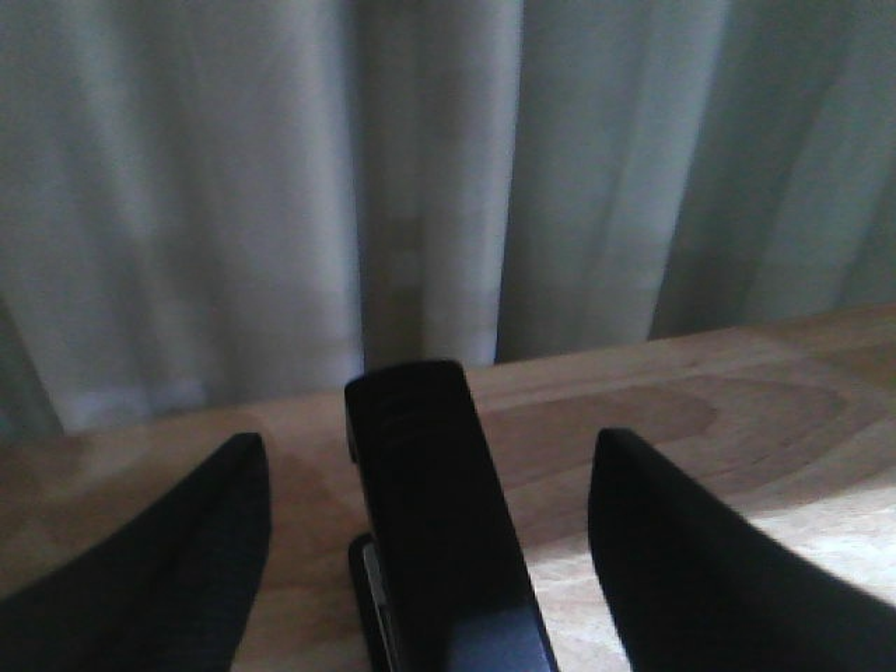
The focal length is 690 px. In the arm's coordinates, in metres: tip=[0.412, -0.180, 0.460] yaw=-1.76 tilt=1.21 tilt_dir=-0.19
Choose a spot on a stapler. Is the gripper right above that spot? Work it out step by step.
Stapler: pixel (437, 532)
Spot straight below the gripper: (425, 636)
Gap right in the picture: about 0.004 m
Gap up in the picture: about 0.023 m
Picture right, in the arm's axes = (cos(yaw), sin(yaw)) = (cos(-1.76), sin(-1.76)) = (-0.188, -0.982)
Picture up, in the arm's axes = (-sin(yaw), cos(yaw)) = (0.982, -0.188)
Move = gap right * picture right + gap up * picture up = 0.004 * (-0.188, -0.982) + 0.023 * (0.982, -0.188) = (0.022, -0.008) m
Goal = tip + move = (0.412, -0.180) + (0.022, -0.008) = (0.434, -0.188) m
Distance to move = sqrt(0.022^2 + (-0.008)^2) = 0.023 m
Lined up (within 0.02 m)? 0.023 >= 0.02, so no
